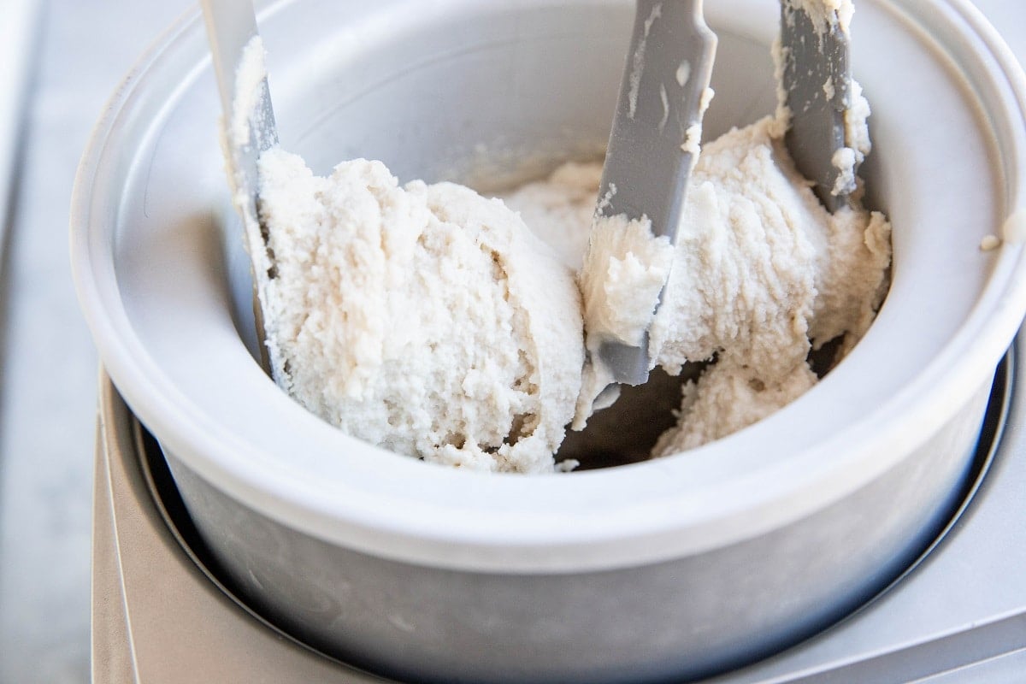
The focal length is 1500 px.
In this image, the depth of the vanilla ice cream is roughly 0.285 m.
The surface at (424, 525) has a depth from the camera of 0.227 m.
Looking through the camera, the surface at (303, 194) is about 0.269 m away.
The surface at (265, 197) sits 0.265 m from the camera.
